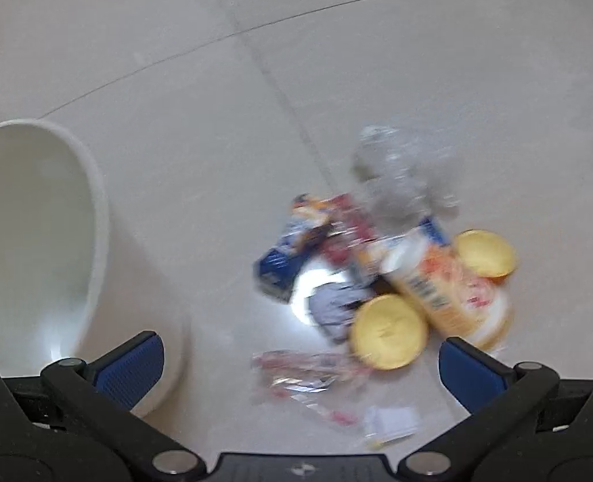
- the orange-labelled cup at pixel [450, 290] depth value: 0.388 meters
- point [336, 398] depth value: 0.436 meters
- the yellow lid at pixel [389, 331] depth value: 0.429 meters
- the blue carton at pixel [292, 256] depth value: 0.451 meters
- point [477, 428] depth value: 0.064 meters
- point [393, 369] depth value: 0.445 meters
